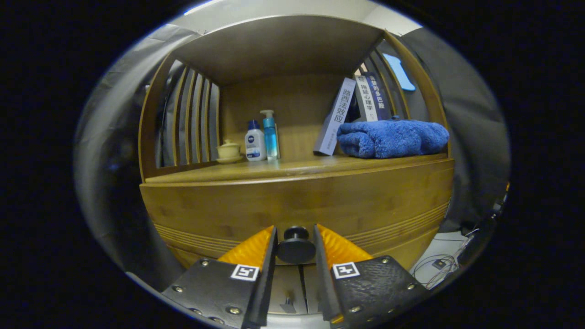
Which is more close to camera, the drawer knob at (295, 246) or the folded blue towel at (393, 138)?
The drawer knob.
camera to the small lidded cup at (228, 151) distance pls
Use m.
Approximately 0.408 m.
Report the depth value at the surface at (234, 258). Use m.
Approximately 0.078 m.
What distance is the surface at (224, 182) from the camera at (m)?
Approximately 0.157 m.
